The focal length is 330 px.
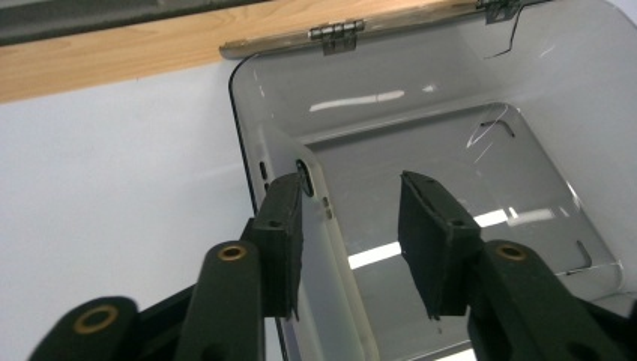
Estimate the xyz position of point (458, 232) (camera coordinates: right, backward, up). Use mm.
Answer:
(31, -72, -11)

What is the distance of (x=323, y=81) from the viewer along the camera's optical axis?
206mm

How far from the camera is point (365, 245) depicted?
0.744ft

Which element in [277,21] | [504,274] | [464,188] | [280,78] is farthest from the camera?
[277,21]

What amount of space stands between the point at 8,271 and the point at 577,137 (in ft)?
1.32

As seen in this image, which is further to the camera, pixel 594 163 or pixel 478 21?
pixel 594 163

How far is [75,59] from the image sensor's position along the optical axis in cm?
32.1

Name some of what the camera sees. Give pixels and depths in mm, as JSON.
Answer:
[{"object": "box", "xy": [421, 68], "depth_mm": 224}]

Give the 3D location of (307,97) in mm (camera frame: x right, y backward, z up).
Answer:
(-8, -214, 55)

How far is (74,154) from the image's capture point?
9.97 inches

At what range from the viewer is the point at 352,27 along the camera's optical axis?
181 millimetres

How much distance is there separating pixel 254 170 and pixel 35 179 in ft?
0.68

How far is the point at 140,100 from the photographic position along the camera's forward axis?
276 mm

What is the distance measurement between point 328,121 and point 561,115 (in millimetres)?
174

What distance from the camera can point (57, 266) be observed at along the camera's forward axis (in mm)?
217

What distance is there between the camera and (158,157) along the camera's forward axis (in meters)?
0.25

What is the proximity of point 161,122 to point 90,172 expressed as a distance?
0.210ft

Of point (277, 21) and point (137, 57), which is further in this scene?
point (277, 21)
